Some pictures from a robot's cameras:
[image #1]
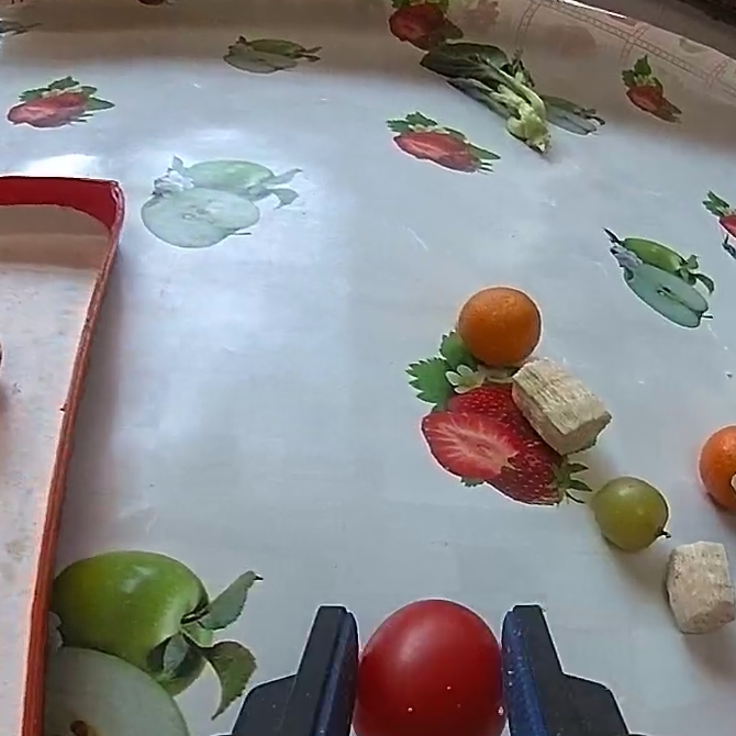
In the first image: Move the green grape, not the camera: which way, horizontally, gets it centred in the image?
left
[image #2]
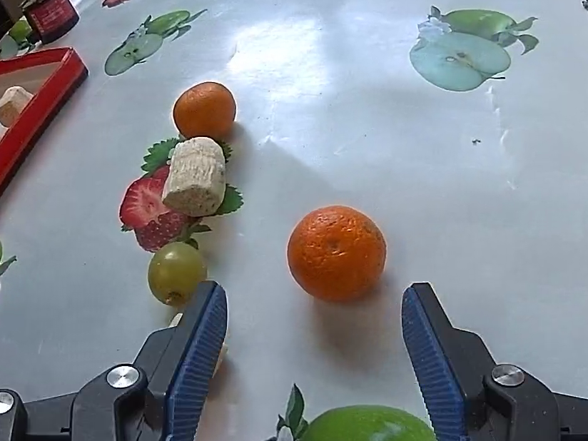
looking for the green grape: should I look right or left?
left
